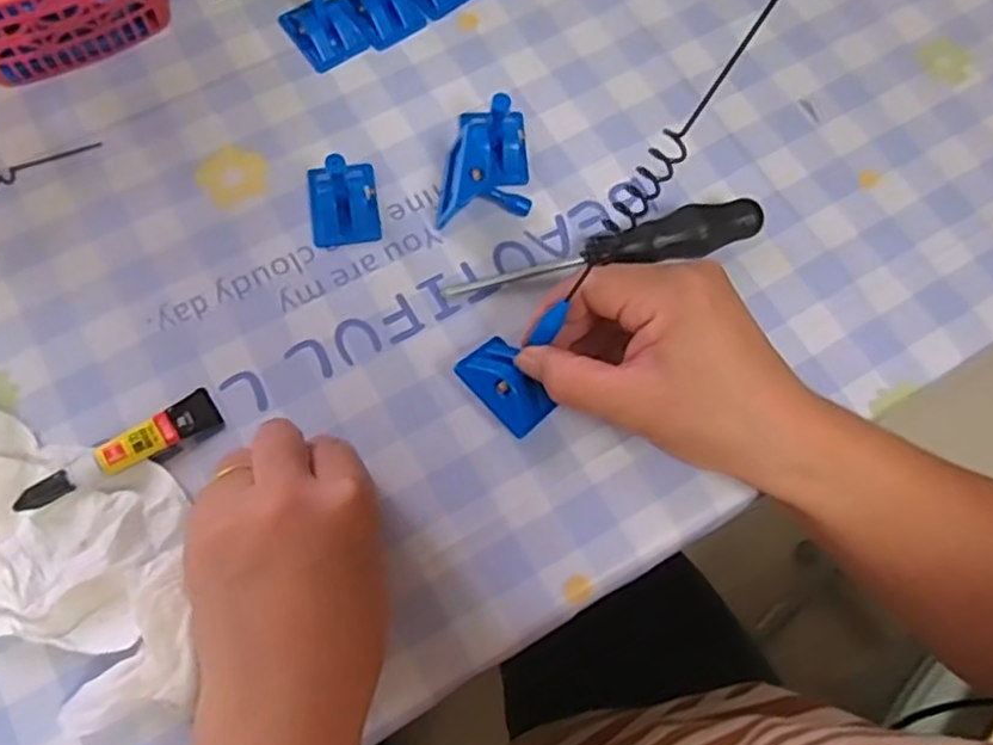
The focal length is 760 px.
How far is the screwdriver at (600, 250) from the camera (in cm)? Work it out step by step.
Opposite edges: (444, 288), (758, 234)
True size parallel to the image plane ≈ 15.6 cm
Size in pixels = √((758 - 444)² + (288 - 234)²) = 319 px
Depth = focal length · true size / size in pixels = 760 · 15.6 / 319 = 37.2 cm
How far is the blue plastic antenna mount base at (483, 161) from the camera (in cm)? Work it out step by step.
Opposite edges: (504, 93), (505, 210)
True size parallel to the image plane ≈ 6.0 cm
Size in pixels = √((505 - 504)² + (210 - 93)²) = 117 px
Depth = focal length · true size / size in pixels = 760 · 6.0 / 117 = 39.0 cm
